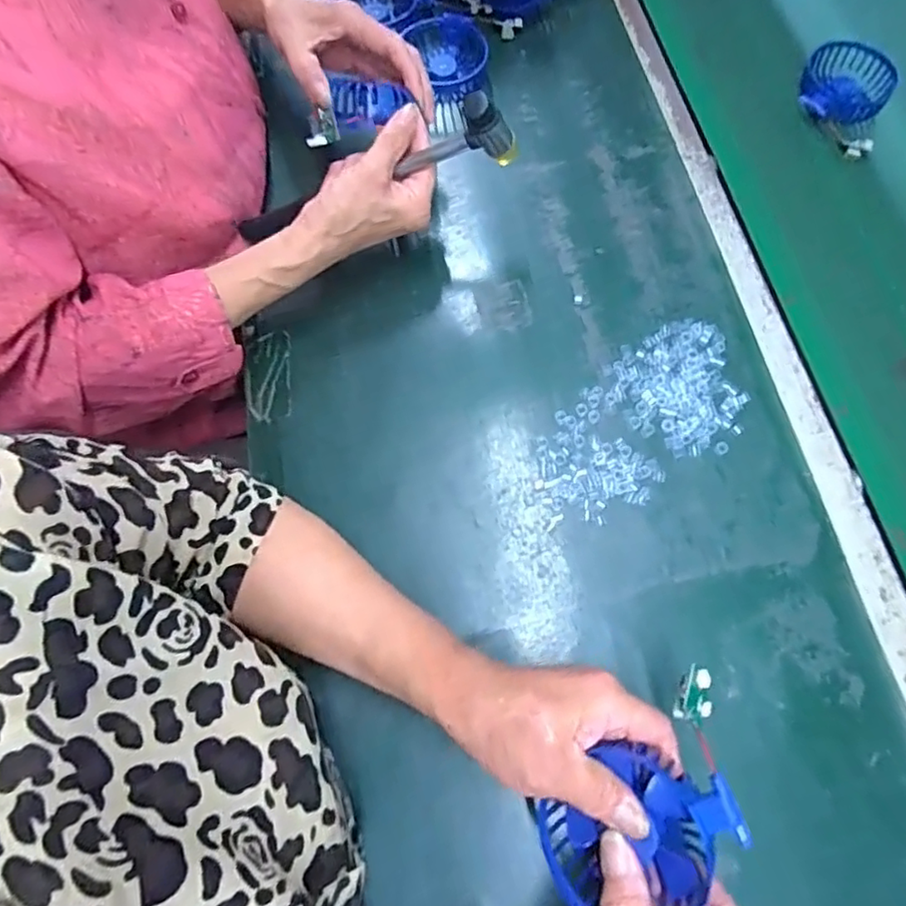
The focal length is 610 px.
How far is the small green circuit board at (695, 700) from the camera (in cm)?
34.4
